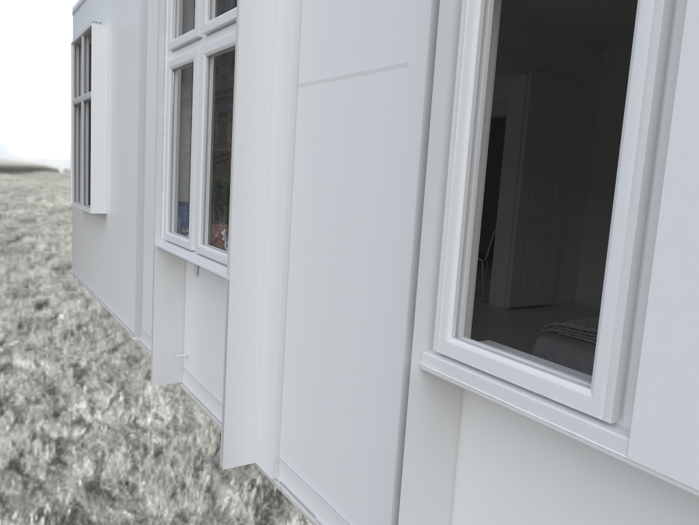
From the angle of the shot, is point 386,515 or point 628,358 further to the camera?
point 386,515

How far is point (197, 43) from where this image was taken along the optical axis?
9.21 feet

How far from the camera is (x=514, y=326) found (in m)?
5.43

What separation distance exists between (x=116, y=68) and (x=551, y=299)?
475 centimetres

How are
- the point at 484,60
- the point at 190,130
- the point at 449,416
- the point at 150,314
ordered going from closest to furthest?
the point at 484,60 → the point at 449,416 → the point at 190,130 → the point at 150,314

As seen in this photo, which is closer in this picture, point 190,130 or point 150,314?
point 190,130

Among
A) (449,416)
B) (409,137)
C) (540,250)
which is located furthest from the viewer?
(540,250)

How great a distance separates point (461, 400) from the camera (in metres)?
1.54

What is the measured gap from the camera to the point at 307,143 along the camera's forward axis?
218cm

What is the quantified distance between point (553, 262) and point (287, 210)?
15.6 feet

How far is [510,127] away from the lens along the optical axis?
19.9 ft

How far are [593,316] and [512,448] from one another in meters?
5.14

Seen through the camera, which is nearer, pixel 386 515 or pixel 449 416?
pixel 449 416

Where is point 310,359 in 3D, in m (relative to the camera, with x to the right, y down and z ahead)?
(-0.14, 0.36, 2.20)

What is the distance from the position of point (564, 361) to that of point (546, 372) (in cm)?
177

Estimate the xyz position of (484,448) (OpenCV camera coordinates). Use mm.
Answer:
(329, 459, 1476)

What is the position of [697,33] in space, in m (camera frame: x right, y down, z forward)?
(0.51, -0.33, 0.89)

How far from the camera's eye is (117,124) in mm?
4721

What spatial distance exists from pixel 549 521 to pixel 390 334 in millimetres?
666

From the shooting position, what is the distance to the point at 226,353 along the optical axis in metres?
2.45

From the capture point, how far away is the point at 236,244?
93.4 inches

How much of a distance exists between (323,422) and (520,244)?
440 centimetres

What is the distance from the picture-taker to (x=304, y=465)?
7.39ft
